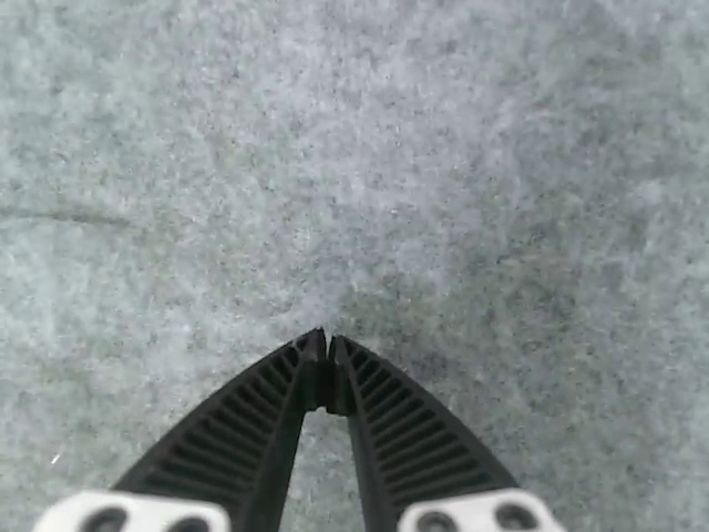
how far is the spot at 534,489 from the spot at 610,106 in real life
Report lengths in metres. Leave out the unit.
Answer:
0.106
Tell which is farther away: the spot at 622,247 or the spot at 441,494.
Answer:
spot at 622,247
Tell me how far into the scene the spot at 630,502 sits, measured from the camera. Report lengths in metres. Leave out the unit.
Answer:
0.128
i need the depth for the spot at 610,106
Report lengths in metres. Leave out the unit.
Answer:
0.141
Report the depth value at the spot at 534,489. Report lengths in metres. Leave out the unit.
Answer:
0.129
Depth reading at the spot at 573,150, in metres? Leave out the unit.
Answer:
0.139
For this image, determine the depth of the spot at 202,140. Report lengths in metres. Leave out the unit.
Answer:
0.143
